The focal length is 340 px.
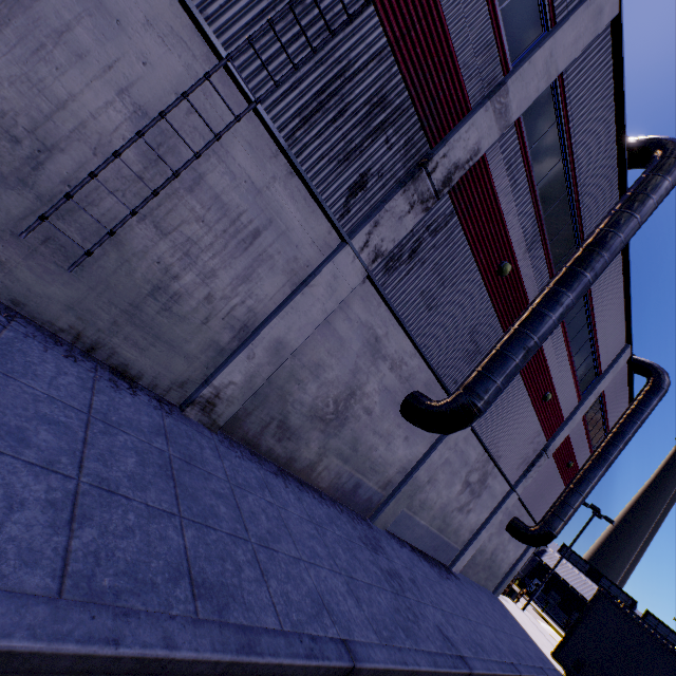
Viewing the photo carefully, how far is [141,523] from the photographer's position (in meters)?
3.54

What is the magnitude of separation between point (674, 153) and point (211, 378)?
49.3 ft

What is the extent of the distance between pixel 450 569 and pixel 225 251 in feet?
57.7

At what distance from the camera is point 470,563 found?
17.7 meters

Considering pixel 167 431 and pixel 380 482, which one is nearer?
pixel 167 431

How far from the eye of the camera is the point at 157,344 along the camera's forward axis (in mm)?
6254

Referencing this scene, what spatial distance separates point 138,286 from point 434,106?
717 centimetres

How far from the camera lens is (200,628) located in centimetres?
303

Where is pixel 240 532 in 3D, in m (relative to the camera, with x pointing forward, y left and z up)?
(4.83, 1.40, -2.79)

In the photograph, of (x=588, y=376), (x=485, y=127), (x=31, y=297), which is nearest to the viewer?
(x=31, y=297)

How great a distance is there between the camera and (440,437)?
1198 cm

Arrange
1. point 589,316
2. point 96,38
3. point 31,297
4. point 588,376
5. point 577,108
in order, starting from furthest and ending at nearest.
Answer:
1. point 588,376
2. point 589,316
3. point 577,108
4. point 31,297
5. point 96,38

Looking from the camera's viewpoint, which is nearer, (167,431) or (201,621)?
(201,621)

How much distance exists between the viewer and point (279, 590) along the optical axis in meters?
4.42

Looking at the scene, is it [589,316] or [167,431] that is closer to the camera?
[167,431]

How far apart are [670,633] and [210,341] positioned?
77.0m

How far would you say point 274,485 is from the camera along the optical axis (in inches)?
290

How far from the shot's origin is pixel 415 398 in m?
10.2

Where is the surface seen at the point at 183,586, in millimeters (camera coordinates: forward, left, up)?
(3295, 1508, -2425)

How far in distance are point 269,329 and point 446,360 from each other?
620 cm

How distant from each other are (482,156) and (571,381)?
12.7 m

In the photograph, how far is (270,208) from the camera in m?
6.44

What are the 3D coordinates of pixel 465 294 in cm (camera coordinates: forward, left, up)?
(1014, -382, 132)
